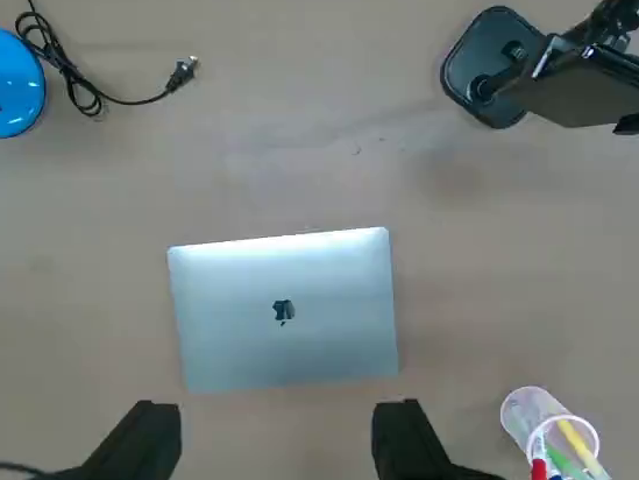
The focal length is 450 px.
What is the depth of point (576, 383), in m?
0.65
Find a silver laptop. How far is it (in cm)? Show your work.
Position in the image: (283, 310)
Edge pixels: (177, 320), (392, 301)
Span in pixels = sqrt((392 - 177)^2 + (320 - 301)^2) = 216 px
Real span: about 30.3 cm
Depth = focal length * real span / span in pixels = 450 * 30.3 / 216 = 63.1 cm
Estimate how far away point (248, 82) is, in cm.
59.1
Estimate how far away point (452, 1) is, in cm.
57.3
